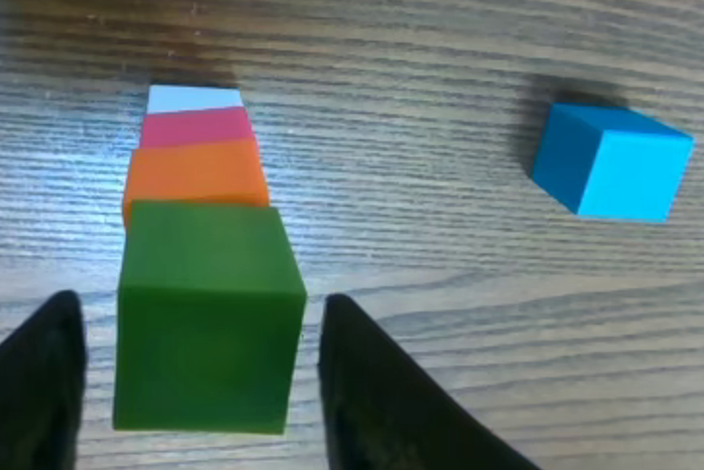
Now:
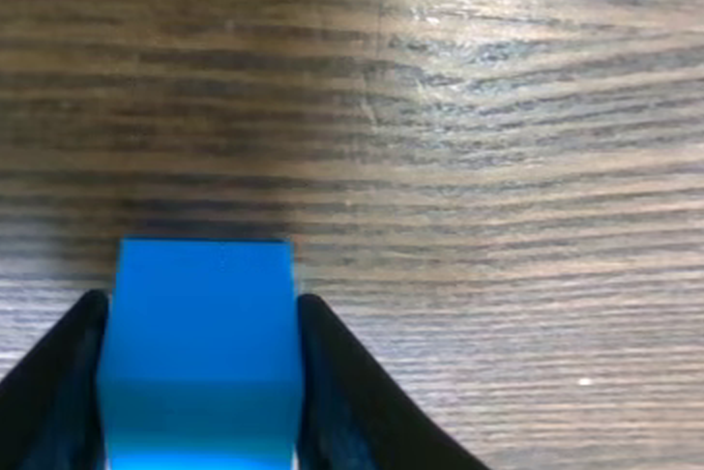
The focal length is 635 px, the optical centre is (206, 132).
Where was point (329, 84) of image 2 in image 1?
[664, 21]
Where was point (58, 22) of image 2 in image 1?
out of view
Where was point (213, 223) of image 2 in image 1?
[591, 95]
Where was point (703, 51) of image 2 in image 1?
out of view
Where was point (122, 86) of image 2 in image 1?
[575, 13]
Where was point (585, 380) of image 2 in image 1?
out of view
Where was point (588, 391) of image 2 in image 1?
out of view
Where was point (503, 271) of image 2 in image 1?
out of view
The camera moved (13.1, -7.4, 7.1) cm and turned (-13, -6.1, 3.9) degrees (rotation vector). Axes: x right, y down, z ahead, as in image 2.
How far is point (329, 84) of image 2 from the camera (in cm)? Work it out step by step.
Match in image 1: (664, 21)
Lens distortion: small
With the camera's turn undone = (664, 21) rotated by (13, 6.1, -3.9) degrees = (804, -196)
Parallax in x = 804 - 329 = 475 px
Pixels from centre = 804 - 206 = 598 px
Depth = (focal length × move right - pixels from centre × move ahead) / parallax = (635 × 13.1 - 598 × 7.1) / 475 = (8318.5 - 4245.8) / 475 = 4072.7 / 475 = 8.6 cm
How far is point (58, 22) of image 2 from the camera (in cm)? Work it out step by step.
Match in image 1: out of view, so can't triangulate
Estimated depth ≈ 8.0 cm
